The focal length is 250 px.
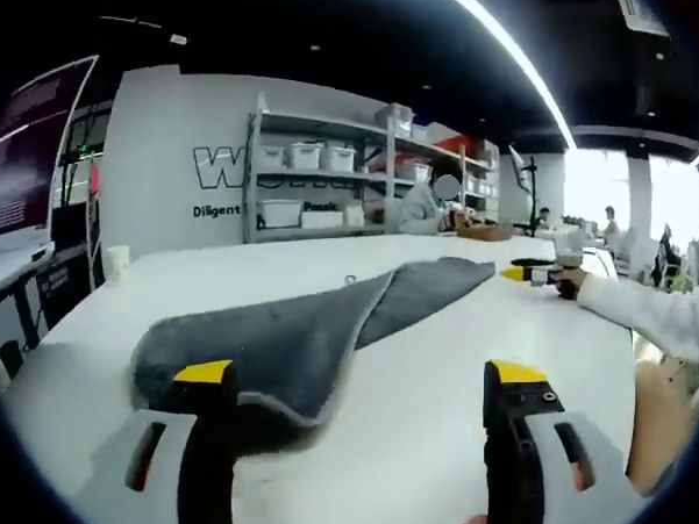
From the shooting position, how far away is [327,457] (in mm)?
120

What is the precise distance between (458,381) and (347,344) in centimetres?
12.1

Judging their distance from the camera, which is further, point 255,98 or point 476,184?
point 476,184

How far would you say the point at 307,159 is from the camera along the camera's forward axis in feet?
6.95

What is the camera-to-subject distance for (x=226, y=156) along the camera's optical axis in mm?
2244

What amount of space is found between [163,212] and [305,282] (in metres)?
2.42

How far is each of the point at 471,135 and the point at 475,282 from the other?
534.2 centimetres

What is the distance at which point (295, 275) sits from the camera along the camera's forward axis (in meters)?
0.54

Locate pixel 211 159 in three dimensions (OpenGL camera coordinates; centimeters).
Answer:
(-148.5, 107.5, -216.2)

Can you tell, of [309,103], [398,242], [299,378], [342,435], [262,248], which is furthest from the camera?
[309,103]

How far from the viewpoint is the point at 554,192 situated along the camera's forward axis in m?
4.14

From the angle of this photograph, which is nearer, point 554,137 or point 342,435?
point 342,435

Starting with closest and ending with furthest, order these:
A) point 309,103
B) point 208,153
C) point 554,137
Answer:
point 208,153
point 309,103
point 554,137

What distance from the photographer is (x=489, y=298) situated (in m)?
0.39

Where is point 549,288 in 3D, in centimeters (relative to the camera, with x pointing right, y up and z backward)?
(44.7, -6.3, -41.5)

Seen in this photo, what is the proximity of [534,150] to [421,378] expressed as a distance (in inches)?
262.91

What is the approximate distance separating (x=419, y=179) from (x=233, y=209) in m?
2.35

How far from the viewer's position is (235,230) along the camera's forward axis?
8.117ft

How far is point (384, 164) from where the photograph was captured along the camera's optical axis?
3287mm

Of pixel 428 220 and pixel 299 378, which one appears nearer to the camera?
pixel 299 378

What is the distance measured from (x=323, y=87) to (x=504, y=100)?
2.77m

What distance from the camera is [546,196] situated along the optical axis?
4.34 metres

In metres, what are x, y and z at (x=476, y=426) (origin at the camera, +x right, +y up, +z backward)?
(0.091, -0.122, -0.133)
